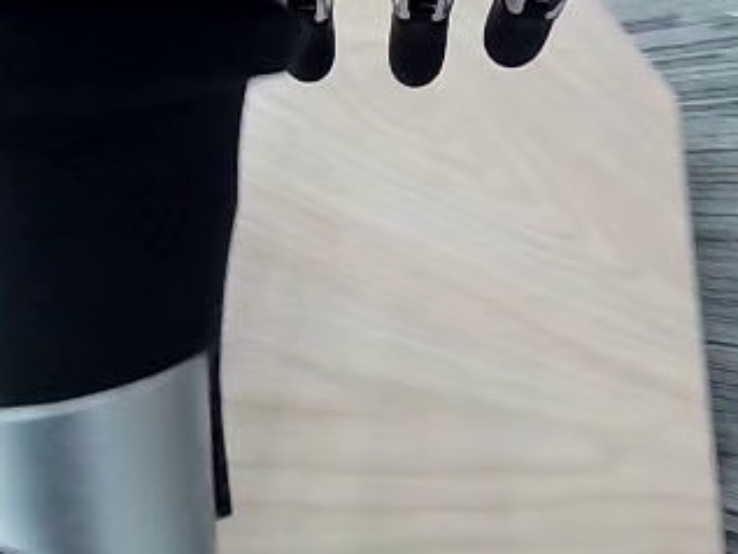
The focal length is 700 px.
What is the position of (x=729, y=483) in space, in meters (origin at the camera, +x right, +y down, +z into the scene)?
(0.306, 0.175, 0.628)

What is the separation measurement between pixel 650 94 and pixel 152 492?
68.4 centimetres

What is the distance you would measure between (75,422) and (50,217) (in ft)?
0.061

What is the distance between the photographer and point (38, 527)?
2.36 inches

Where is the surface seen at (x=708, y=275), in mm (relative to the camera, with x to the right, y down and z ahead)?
(316, -2, 679)

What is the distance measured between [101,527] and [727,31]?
0.809 meters

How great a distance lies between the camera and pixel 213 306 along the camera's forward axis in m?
0.067

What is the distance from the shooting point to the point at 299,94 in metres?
0.312

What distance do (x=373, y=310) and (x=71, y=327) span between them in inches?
11.22

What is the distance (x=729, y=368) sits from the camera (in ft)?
2.131

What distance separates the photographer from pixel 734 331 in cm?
65.4

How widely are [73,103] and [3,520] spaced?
1.47 inches

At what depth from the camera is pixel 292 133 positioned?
308 millimetres

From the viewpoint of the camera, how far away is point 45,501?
5.9 centimetres

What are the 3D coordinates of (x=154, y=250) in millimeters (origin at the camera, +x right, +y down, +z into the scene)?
(-17, -2, 55)

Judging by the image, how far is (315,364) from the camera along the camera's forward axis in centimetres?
30.6

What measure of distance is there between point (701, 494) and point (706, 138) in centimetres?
33.7

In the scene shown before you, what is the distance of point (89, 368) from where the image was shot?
0.182 feet
